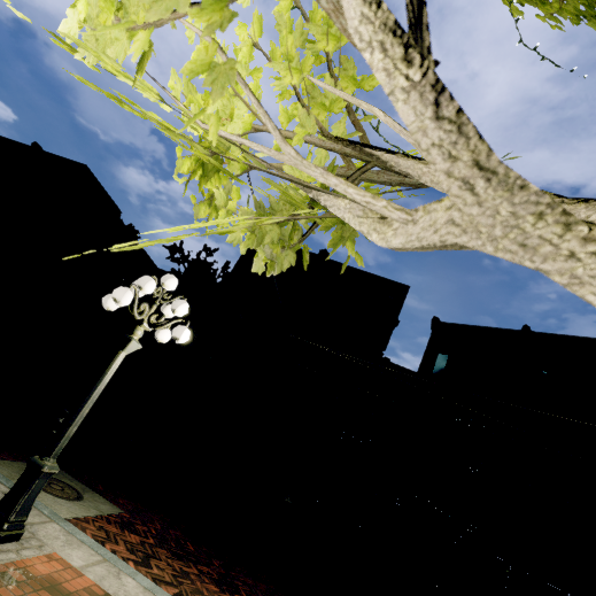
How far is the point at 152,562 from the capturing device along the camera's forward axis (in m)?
5.68

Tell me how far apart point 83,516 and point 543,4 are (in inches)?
338

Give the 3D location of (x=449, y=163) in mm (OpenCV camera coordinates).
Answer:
(195, -173, 493)

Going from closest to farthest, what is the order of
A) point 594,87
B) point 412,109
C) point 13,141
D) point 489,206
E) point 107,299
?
1. point 489,206
2. point 412,109
3. point 107,299
4. point 13,141
5. point 594,87

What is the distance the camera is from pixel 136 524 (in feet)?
22.8

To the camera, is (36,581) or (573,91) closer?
(36,581)

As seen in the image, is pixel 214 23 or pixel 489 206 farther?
pixel 214 23

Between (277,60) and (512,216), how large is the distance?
4.44 ft

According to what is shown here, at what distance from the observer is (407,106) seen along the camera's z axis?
1.67ft

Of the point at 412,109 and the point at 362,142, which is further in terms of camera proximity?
the point at 362,142

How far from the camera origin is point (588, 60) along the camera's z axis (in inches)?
3198

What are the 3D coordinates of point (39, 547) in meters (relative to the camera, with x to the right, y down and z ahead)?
(-3.09, 2.98, 4.12)

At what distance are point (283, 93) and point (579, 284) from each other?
139 cm

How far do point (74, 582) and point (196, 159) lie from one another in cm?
477

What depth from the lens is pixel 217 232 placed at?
1100 mm

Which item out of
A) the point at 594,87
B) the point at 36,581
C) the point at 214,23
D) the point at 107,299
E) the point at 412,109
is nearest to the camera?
the point at 412,109

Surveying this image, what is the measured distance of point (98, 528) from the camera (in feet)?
19.1

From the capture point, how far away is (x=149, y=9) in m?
0.64

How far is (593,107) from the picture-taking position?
81.3 meters

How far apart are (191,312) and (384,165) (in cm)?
1811

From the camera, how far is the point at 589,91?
8144 cm

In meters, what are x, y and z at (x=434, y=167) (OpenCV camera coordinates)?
(0.18, -0.17, 0.50)

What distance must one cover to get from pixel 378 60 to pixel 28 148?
39.7 meters
